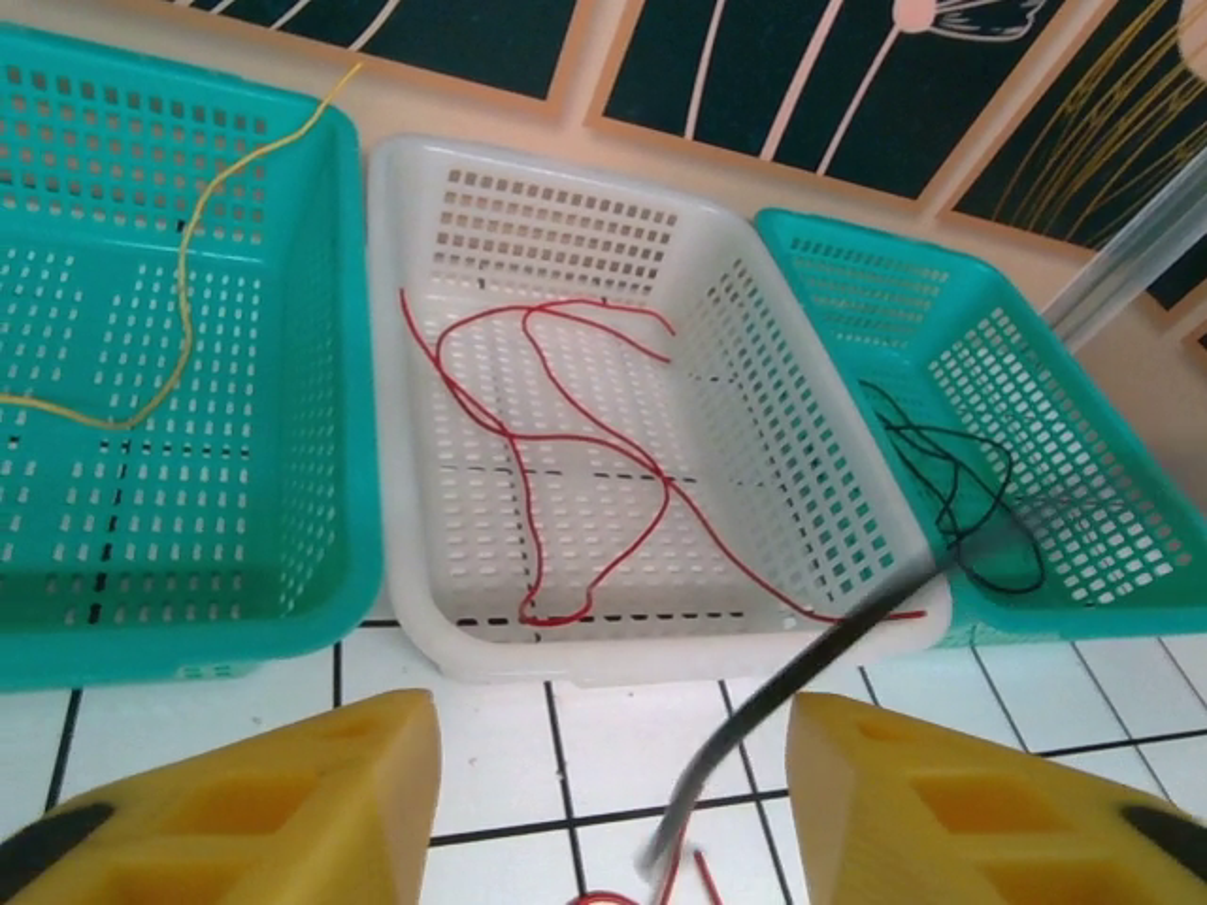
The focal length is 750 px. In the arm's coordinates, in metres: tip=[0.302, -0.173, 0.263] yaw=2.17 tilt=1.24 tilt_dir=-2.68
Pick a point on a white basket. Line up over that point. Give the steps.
White basket: pixel (564, 651)
Going straight down, the gripper lands: below the picture
Offset right in the picture: about 0.042 m
Offset up in the picture: about 0.093 m
Picture right, in the arm's axes = (cos(yaw), sin(yaw)) = (cos(2.17), sin(2.17)) = (-0.564, 0.826)
Picture up, in the arm's axes = (-sin(yaw), cos(yaw)) = (-0.826, -0.564)
Move = offset right * picture right + offset up * picture up = 0.042 * (-0.564, 0.826) + 0.093 * (-0.826, -0.564) = (-0.101, -0.018) m
New position = tip + move = (0.302, -0.173) + (-0.101, -0.018) = (0.201, -0.191) m
Distance to move = sqrt((-0.101)^2 + (-0.018)^2) = 0.103 m
Lined up before moving (within 0.02 m)? 0.103 >= 0.02, so no
